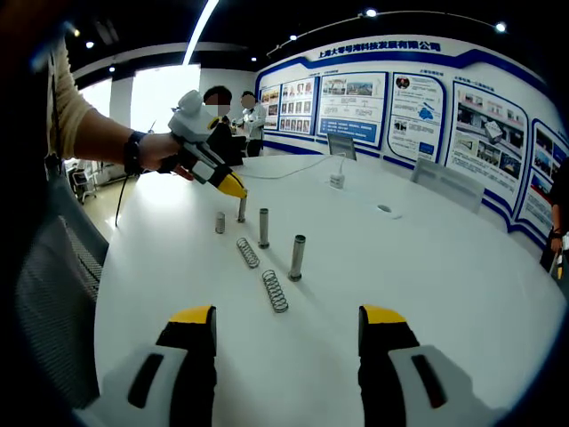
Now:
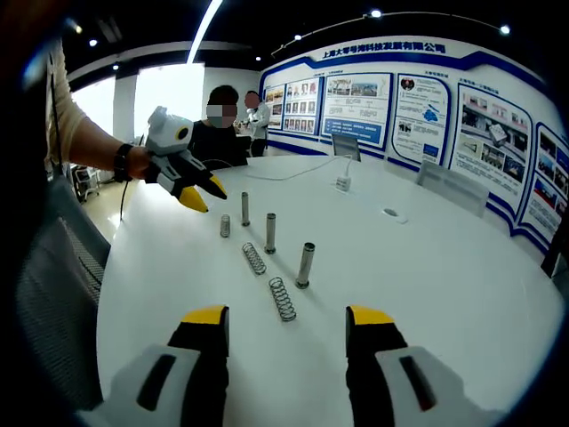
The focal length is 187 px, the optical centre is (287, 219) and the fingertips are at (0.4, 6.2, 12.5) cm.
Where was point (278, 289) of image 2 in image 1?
[271, 282]
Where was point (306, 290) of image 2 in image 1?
[298, 283]
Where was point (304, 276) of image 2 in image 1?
[296, 268]
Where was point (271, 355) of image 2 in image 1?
[263, 347]
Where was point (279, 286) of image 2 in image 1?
[272, 279]
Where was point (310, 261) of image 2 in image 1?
[301, 254]
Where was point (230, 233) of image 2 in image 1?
[224, 230]
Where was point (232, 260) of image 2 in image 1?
[226, 255]
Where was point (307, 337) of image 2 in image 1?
[299, 329]
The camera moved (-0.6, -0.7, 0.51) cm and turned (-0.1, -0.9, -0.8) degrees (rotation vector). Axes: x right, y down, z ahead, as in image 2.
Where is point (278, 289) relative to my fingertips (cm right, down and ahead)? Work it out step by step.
Match in image 1: (271, 282)
Lens distortion: small
With the camera's turn undone = (271, 282) rotated by (0.1, 0.9, 0.8) degrees = (273, 281)
Parallax in y = 281 - 289 = -8 px, too small to triangulate
Depth by eye: about 19.0 cm
Right of the camera: about -1.0 cm
Down from the camera: about 7.4 cm
Offset = (right, down, depth) - fingertips = (-1.0, 7.4, 19.0) - (0.4, 6.2, 12.5) = (-1.4, 1.2, 6.5) cm
Between the fingers? no
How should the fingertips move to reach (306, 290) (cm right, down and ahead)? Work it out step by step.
Match in image 1: (298, 283)
Lens distortion: small
With the camera's turn undone = (298, 283) rotated by (0.1, 0.9, 0.8) degrees = (300, 283)
Parallax in y = 283 - 290 = -7 px, too small to triangulate
Depth by eye: about 20.5 cm
Right of the camera: about 2.1 cm
Down from the camera: about 8.2 cm
Offset = (right, down, depth) - fingertips = (2.1, 8.2, 20.5) - (0.4, 6.2, 12.5) = (1.7, 2.0, 8.0) cm
Between the fingers? no
